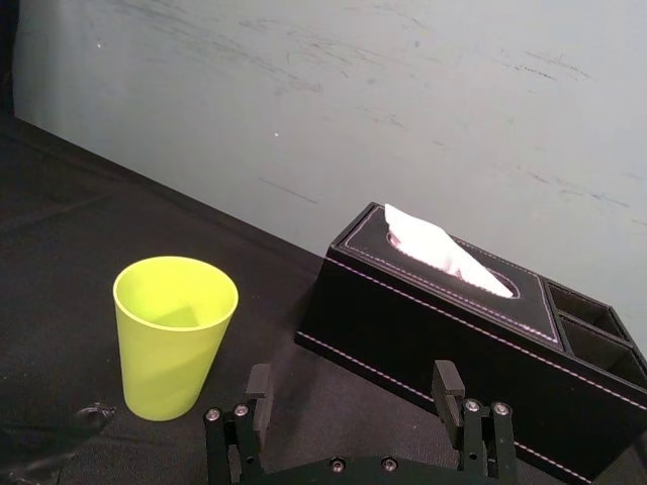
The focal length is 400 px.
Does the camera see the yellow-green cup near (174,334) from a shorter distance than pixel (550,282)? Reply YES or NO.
YES
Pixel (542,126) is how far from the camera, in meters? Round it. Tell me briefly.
Pixel (542,126) lies at roughly 0.56m from the camera.
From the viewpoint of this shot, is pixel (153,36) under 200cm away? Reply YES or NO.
YES
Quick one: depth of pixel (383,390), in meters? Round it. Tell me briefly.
In camera coordinates, pixel (383,390) has a depth of 0.31m.
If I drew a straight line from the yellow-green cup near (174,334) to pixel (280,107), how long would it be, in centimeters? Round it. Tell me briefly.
The 3D distance between the yellow-green cup near (174,334) and pixel (280,107) comes to 56cm.
